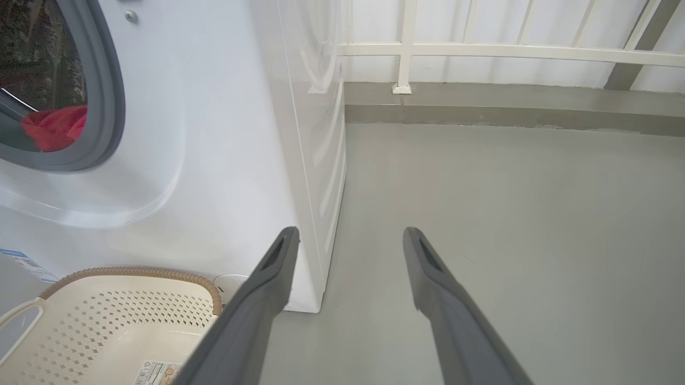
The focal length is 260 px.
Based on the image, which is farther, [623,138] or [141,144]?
[623,138]

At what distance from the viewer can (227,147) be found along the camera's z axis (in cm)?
21.7

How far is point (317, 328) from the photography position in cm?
42.9

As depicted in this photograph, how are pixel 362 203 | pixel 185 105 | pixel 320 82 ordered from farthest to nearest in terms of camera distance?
pixel 362 203 > pixel 320 82 > pixel 185 105

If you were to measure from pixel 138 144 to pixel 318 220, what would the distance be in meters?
0.23

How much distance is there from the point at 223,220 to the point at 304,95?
159 millimetres

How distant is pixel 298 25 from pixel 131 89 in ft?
0.50

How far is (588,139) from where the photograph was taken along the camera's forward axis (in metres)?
0.80

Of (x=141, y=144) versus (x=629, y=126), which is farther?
(x=629, y=126)

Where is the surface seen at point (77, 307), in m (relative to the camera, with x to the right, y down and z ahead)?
(-0.405, 0.177, 0.380)

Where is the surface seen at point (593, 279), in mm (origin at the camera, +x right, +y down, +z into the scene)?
(459, 159, 457)

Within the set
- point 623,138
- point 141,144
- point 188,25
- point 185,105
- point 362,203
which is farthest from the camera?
point 623,138

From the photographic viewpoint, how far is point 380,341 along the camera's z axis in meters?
0.41

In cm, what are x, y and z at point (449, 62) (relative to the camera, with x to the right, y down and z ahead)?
(40.2, -48.3, 96.0)

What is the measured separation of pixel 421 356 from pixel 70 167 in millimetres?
520

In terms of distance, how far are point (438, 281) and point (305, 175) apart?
0.24m

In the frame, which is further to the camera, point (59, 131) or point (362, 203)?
point (362, 203)

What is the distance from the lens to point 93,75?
0.20 meters

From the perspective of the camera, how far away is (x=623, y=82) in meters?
0.95

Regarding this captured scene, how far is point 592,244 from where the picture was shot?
1.683ft

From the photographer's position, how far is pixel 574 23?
818 mm

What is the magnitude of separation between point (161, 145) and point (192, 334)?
333mm

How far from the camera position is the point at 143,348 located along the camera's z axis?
41.2 centimetres
